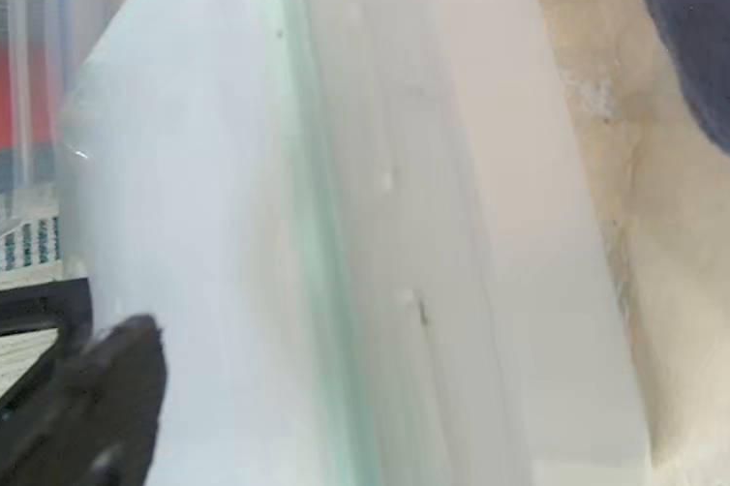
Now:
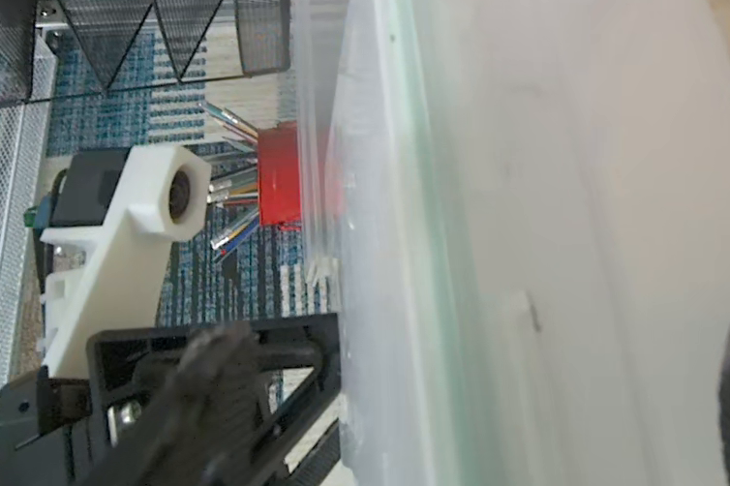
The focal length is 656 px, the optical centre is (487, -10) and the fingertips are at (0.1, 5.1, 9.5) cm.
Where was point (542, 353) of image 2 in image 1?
[429, 343]
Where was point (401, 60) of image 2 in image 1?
[287, 59]
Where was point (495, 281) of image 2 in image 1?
[385, 281]
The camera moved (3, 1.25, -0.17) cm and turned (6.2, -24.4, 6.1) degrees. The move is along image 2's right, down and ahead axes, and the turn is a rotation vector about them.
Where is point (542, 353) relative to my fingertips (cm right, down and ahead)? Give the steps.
Match in image 1: (429, 343)
Lens distortion: small
With the camera's turn undone = (429, 343) rotated by (-6.2, 24.4, -6.1) degrees = (773, 460)
Parallax in x = 773 − 542 = 231 px
Pixels from centre = 773 − 487 = 286 px
Depth = (focal length × move right − pixels from centre × move ahead) / parallax = (656 × 3 − 286 × (-0.17)) / 231 = (1968 − (-48.62)) / 231 = 2016.62 / 231 = 8.7 cm
Right of the camera ≈ 0.7 cm
Down from the camera ≈ 4.5 cm
From the fingertips = (right, down, depth) − fingertips = (0.7, 4.5, 8.7) − (0.1, 5.1, 9.5) = (0.6, -0.6, -0.8) cm
Is that point where the fingertips would close? yes
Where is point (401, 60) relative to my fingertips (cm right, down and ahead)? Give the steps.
Match in image 1: (287, 59)
Lens distortion: small
With the camera's turn undone = (287, 59) rotated by (-6.2, 24.4, -6.1) degrees = (584, 135)
Parallax in x = 584 − 401 = 183 px
Pixels from centre = 584 − 487 = 97 px
Depth = (focal length × move right − pixels from centre × move ahead) / parallax = (656 × 3 − 97 × (-0.17)) / 183 = (1968 − (-16.49)) / 183 = 1984.49 / 183 = 10.8 cm
Right of the camera = (x − centre x) × depth / focal length = (401 − 487) × 10.8 / 656 = -1.4 cm
Down from the camera = (y − centre y) × depth / focal length = (60 − (-10)) × 10.8 / 656 = 1.2 cm
From the fingertips = (right, down, depth) − fingertips = (-1.4, 1.2, 10.8) − (0.1, 5.1, 9.5) = (-1.5, -3.9, 1.3) cm
Is that point where the fingertips would close? no
